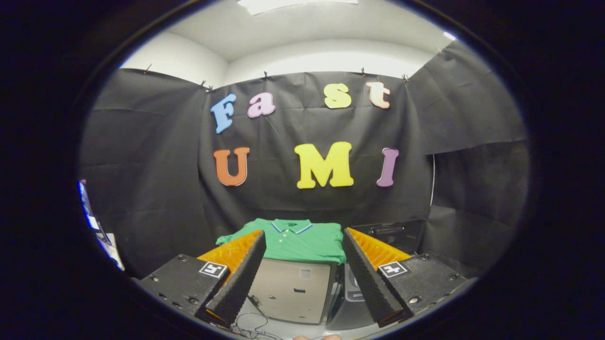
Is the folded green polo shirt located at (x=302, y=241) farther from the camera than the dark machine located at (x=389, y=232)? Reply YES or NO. NO
